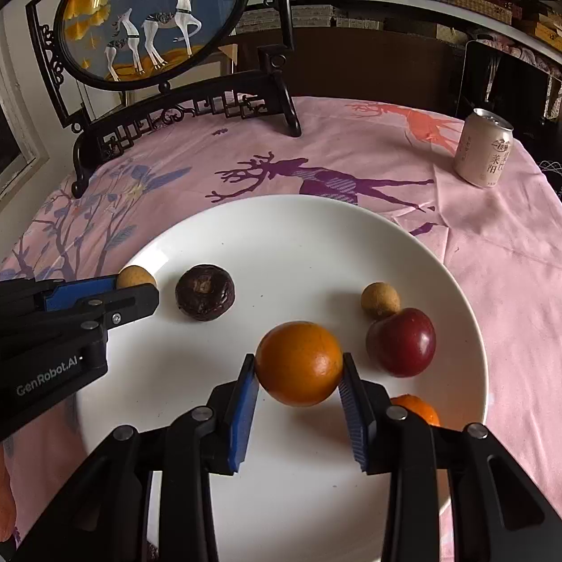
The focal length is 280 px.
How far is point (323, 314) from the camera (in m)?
0.18
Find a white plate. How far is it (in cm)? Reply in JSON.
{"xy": [438, 291], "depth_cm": 16.1}
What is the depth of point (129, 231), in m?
0.25
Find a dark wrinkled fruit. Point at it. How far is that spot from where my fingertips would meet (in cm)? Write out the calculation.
Where the fingertips would meet: at (302, 368), depth ≈ 12.9 cm
Dark wrinkled fruit: at (205, 292), depth ≈ 17.2 cm
Forward = object depth − fingertip depth = 17.2 − 12.9 = 4.3 cm
Right of the fingertips ≈ -6.3 cm
Down from the fingertips ≈ -3.7 cm
Straight-line distance = √(forward² + right² + down²) = √(4.3² + (-6.3)² + (-3.7)²) = 8.5 cm
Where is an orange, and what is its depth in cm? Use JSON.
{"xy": [299, 369], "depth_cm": 9.9}
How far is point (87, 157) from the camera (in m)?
0.33
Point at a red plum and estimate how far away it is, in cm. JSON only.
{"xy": [401, 342], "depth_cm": 13.3}
